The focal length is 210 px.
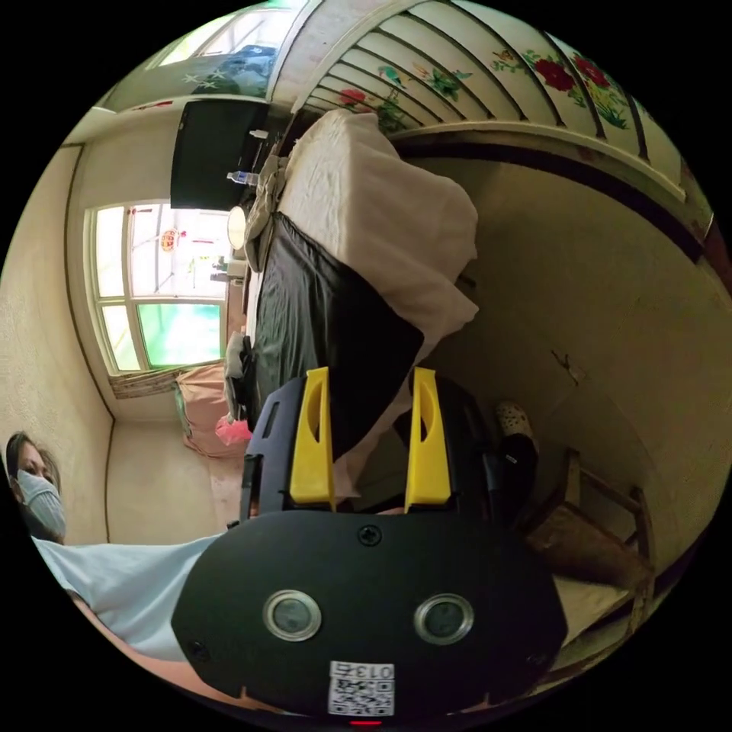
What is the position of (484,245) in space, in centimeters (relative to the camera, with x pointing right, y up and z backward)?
(52.3, 56.7, -77.2)

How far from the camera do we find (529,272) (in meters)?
0.645

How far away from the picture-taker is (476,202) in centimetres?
75.2

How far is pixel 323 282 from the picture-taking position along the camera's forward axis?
7.34 inches

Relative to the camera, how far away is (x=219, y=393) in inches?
77.05

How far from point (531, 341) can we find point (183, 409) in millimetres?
3020

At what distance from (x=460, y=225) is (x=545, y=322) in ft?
2.195

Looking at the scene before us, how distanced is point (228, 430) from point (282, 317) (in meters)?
1.284

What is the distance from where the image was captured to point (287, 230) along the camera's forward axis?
349 millimetres

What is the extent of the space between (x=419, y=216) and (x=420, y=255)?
4.8 cm

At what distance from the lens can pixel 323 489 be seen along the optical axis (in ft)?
0.199

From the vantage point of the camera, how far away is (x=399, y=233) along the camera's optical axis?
0.184 metres

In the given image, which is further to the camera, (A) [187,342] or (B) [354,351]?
(A) [187,342]

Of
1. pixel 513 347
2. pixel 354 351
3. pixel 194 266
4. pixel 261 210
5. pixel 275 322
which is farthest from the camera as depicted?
pixel 194 266

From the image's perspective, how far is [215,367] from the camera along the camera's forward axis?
2.041 metres

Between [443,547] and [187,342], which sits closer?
[443,547]

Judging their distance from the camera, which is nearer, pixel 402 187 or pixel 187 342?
pixel 402 187

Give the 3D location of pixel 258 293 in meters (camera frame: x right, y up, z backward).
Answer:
(-0.368, 0.264, -0.642)

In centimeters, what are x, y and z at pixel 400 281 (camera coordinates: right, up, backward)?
(2.9, 8.0, -17.9)

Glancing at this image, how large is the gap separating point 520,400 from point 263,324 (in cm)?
94.1

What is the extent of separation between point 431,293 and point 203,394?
8.131 feet

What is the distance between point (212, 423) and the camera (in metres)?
2.031

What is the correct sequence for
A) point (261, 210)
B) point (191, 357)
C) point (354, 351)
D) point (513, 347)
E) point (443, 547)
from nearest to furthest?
point (443, 547), point (354, 351), point (261, 210), point (513, 347), point (191, 357)
